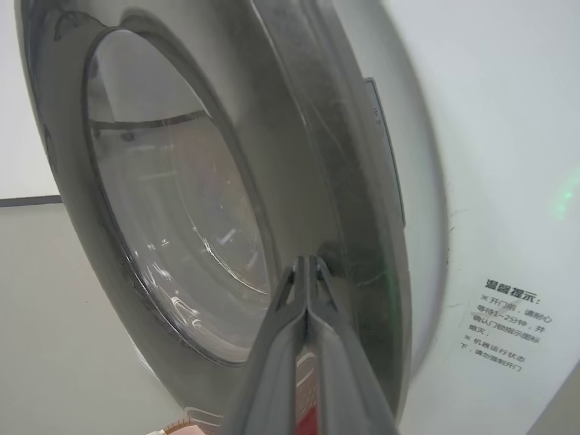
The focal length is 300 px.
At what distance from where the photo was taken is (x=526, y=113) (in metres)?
0.13

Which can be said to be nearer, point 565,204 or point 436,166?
point 565,204

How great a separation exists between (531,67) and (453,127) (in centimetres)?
4.1

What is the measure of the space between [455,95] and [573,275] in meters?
0.10

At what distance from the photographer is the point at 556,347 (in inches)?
5.53

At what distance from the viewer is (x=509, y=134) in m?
0.14

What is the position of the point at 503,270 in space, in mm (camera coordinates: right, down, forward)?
(118, 30, 160)

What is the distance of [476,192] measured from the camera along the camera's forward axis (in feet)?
0.53

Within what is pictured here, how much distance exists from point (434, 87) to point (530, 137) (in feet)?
0.17

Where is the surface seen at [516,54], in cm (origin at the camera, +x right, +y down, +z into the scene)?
(9.5, -6.9, 12.6)

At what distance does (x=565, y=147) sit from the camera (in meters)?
0.12

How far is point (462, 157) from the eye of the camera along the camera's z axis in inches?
6.29

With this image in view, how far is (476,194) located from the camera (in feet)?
0.53

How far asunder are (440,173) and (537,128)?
4.9 cm

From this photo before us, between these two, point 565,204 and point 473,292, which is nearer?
point 565,204

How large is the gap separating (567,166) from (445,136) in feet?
0.18

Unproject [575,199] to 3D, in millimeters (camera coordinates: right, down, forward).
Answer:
(123, -8, 123)

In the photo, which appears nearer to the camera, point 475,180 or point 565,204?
point 565,204

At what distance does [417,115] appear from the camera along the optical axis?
16.7 cm

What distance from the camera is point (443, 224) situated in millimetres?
172

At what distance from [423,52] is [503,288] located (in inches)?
5.25
